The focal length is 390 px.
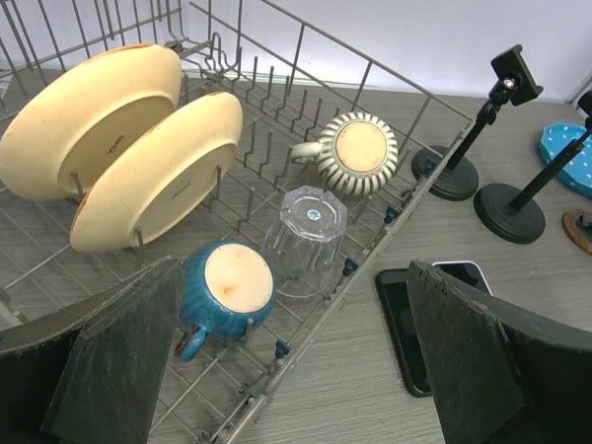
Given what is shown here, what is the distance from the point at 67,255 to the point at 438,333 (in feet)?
1.385

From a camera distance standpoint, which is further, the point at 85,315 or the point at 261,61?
the point at 261,61

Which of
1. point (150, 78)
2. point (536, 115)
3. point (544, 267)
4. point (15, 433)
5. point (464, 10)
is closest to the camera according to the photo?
point (15, 433)

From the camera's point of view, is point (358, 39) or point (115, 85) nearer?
point (115, 85)

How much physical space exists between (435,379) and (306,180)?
445 millimetres

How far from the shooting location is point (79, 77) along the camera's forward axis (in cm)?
28.8

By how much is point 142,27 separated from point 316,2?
0.278 meters

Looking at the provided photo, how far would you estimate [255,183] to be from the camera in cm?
53.3

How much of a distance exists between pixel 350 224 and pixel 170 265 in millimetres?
405

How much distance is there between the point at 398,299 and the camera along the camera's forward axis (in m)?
0.460

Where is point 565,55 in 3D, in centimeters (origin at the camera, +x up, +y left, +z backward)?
(35.0, -56.8, -79.2)

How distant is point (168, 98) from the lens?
1.223 ft

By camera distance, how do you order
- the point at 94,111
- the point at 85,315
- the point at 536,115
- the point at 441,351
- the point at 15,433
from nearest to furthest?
the point at 15,433 < the point at 85,315 < the point at 441,351 < the point at 94,111 < the point at 536,115

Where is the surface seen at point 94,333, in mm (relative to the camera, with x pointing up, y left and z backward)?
(-24, 44, -85)

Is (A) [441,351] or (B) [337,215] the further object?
(B) [337,215]

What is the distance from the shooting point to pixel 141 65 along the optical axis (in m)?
0.323

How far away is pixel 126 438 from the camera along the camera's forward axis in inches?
4.00

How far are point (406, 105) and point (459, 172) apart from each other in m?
0.190

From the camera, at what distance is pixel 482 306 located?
0.094 meters

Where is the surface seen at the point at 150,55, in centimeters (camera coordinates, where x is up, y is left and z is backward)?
(14.1, 12.4, -32.8)

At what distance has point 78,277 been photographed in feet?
1.346

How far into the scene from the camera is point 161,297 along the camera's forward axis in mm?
125

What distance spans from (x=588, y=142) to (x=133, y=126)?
834 millimetres
